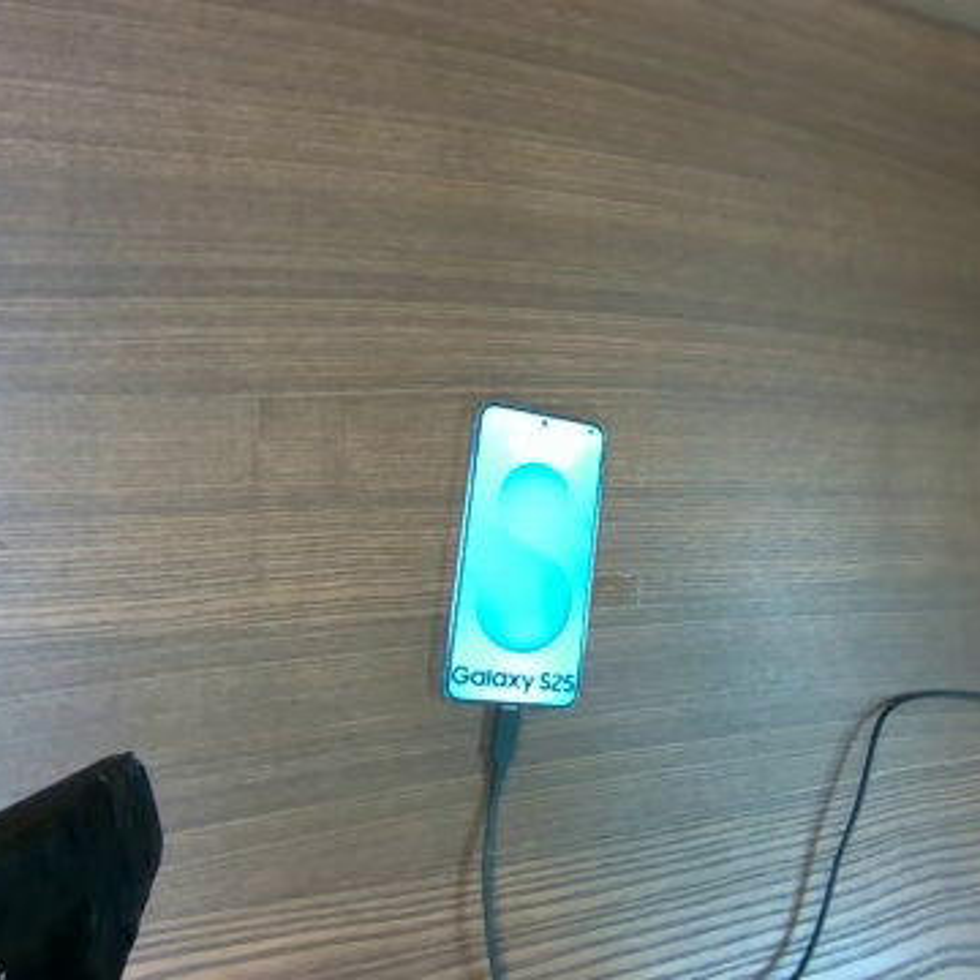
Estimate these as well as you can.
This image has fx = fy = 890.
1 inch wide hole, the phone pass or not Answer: no
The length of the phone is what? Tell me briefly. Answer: It's 5.7 inches long.
